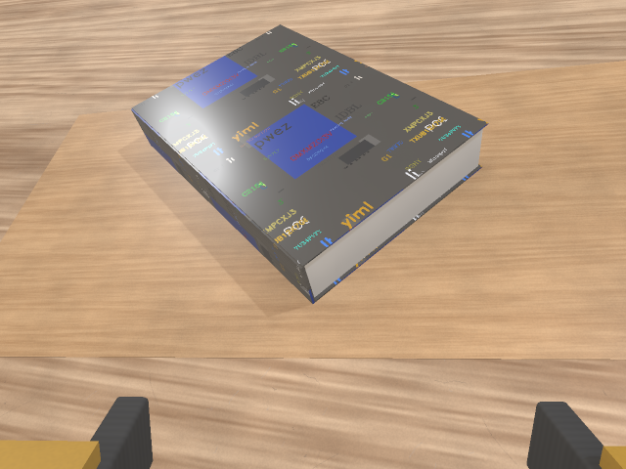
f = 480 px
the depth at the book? ~27.4 cm
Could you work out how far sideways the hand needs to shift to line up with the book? Left 0.4 cm
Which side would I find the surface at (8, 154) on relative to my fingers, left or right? Left
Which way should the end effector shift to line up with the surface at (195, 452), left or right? Left
